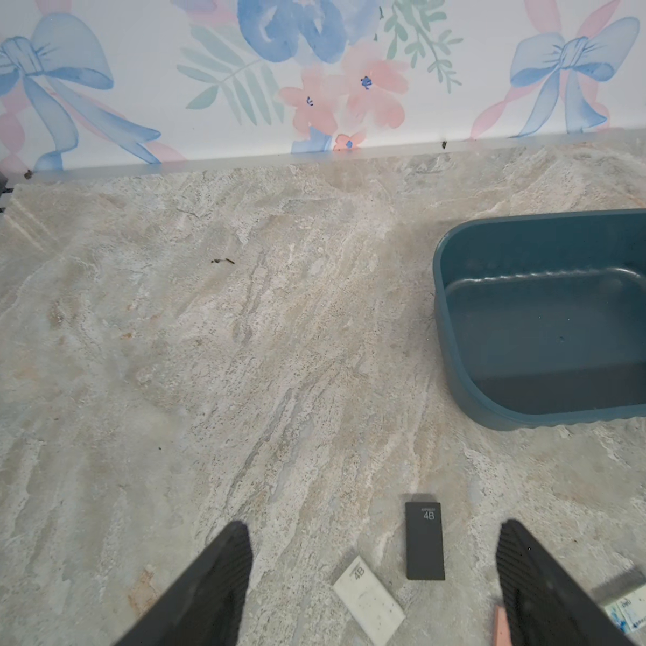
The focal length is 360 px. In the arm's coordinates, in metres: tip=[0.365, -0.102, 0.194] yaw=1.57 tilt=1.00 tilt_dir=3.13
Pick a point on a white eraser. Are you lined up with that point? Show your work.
White eraser: pixel (370, 599)
Where the gripper would land if lowered vertically: (370, 548)
Gap right in the image ≈ 0.000 m
Gap up in the image ≈ -0.027 m
Image right, in the arm's axes = (cos(yaw), sin(yaw)) = (cos(1.57), sin(1.57)) = (0.001, 1.000)
Image up, in the arm's axes = (-sin(yaw), cos(yaw)) = (-1.000, 0.001)
Move = gap right · image right + gap up · image up = 0.000 · (0.001, 1.000) + (-0.027) · (-1.000, 0.001) = (0.027, 0.000) m
Target = tip + move = (0.365, -0.102) + (0.027, 0.000) = (0.392, -0.102) m
Distance to move = √(0.027² + 0.000²) = 0.027 m
Lined up (within 0.02 m)? 0.027 ≥ 0.02, so no
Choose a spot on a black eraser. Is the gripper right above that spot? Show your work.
Black eraser: pixel (425, 540)
Where the gripper would land if lowered vertically: (370, 548)
Gap right in the image ≈ 0.037 m
Gap up in the image ≈ 0.004 m
Image right, in the arm's axes = (cos(yaw), sin(yaw)) = (cos(1.57), sin(1.57)) = (0.001, 1.000)
Image up, in the arm's axes = (-sin(yaw), cos(yaw)) = (-1.000, 0.001)
Move = gap right · image right + gap up · image up = 0.037 · (0.001, 1.000) + 0.004 · (-1.000, 0.001) = (-0.004, 0.037) m
Target = tip + move = (0.365, -0.102) + (-0.004, 0.037) = (0.361, -0.065) m
Distance to move = √((-0.004)² + 0.037²) = 0.037 m
Lined up (within 0.02 m)? 0.037 ≥ 0.02, so no
